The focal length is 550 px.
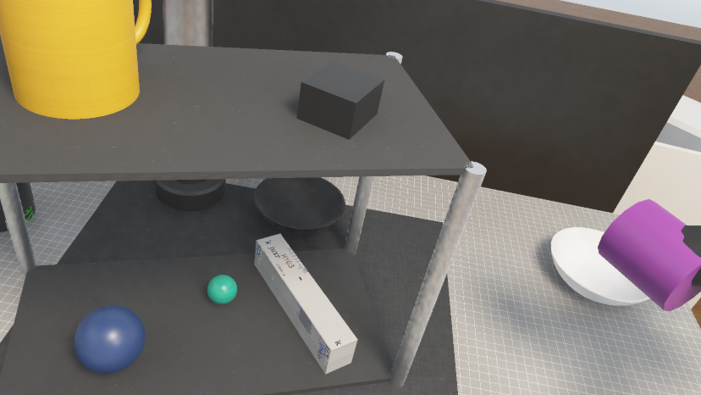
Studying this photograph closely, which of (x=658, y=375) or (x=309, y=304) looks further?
(x=658, y=375)

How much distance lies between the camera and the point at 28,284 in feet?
2.063

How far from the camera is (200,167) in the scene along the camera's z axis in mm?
384

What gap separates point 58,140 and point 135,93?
0.077 meters

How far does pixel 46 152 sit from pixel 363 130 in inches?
9.29

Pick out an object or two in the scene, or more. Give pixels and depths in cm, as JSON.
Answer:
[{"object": "block", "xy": [339, 99], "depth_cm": 43.1}, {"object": "ball", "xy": [222, 289], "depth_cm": 63.3}, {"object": "box", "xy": [305, 303], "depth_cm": 61.9}, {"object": "bowl", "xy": [300, 203], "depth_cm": 83.3}]

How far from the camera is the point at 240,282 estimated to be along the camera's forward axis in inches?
26.99

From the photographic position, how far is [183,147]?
40.0 centimetres

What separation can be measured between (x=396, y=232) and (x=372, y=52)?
1.100 ft

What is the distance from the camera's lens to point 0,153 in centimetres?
35.9

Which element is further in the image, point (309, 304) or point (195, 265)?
point (195, 265)

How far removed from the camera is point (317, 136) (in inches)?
17.38

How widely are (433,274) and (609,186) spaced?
0.710m

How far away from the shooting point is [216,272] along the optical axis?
692mm

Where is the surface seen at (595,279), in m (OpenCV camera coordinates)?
(0.357, 0.119, 0.810)

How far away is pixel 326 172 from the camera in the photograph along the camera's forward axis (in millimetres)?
408

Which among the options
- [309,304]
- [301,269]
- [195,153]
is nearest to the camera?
[195,153]

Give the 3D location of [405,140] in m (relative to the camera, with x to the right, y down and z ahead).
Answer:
(0.046, -0.047, 0.460)
